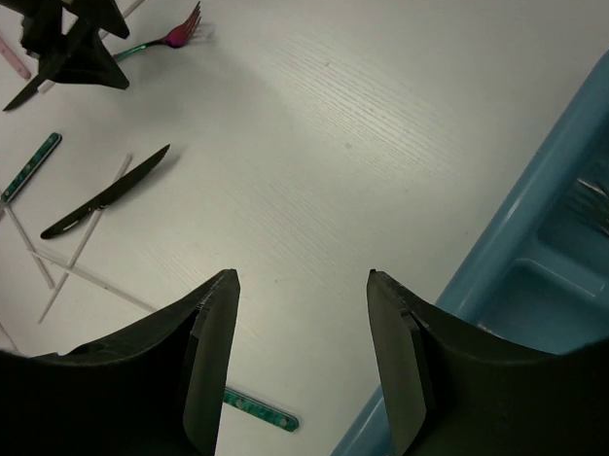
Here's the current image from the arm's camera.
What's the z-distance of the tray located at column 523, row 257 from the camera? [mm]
244 millimetres
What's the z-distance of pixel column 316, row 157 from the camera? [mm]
358 millimetres
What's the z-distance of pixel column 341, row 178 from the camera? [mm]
348 millimetres
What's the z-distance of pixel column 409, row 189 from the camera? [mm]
328 millimetres
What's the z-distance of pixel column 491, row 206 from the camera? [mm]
305 millimetres
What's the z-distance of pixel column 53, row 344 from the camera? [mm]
442 millimetres
